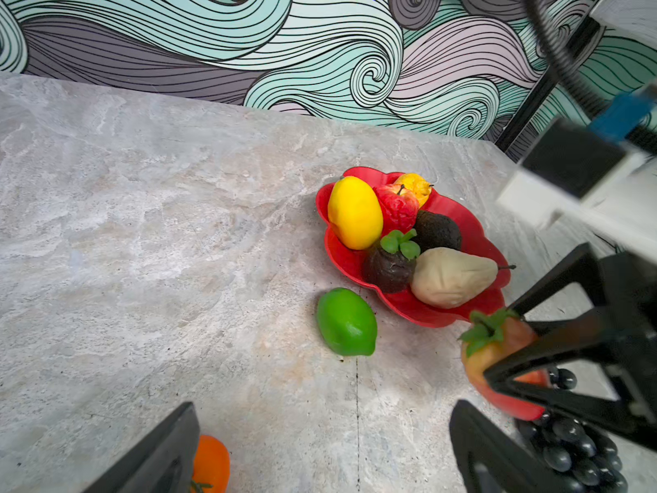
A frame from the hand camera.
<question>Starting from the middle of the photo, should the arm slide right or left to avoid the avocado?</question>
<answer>Left</answer>
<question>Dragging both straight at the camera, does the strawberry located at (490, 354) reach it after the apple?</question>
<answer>No</answer>
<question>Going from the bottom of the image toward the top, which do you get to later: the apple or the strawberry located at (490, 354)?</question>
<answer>The apple</answer>
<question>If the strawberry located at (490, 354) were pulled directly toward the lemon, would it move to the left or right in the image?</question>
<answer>Left</answer>
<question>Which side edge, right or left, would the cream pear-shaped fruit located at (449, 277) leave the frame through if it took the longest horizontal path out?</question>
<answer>Left</answer>
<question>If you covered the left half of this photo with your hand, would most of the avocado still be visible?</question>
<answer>Yes</answer>
